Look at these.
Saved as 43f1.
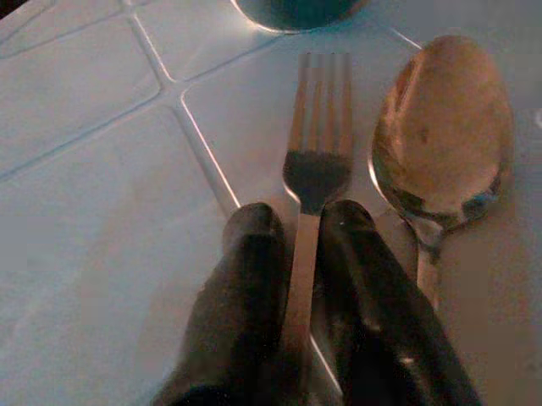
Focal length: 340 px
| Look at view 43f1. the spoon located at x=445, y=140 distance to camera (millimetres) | 99 |
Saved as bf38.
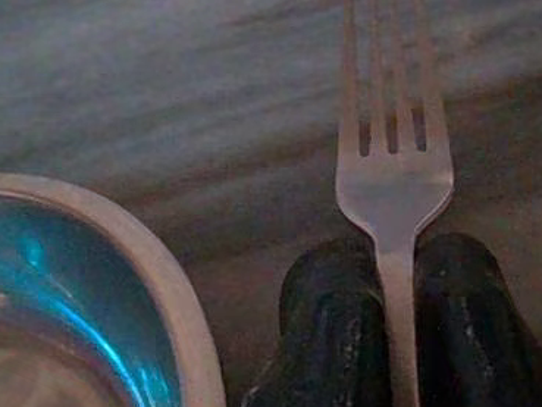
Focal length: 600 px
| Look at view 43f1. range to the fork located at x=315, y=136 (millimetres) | 121 |
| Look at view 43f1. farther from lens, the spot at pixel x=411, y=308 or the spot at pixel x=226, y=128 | spot at pixel x=226, y=128 |
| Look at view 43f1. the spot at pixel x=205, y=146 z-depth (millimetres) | 123 |
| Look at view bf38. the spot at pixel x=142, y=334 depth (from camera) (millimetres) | 110 |
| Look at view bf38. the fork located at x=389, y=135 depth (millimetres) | 136 |
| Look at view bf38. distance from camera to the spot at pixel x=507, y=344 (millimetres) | 65 |
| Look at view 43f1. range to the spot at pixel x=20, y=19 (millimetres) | 212 |
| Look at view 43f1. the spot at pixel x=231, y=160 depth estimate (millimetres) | 116 |
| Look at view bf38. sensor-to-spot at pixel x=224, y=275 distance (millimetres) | 122 |
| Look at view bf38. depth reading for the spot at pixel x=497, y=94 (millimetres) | 144 |
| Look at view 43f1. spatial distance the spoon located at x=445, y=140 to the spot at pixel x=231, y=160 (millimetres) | 67 |
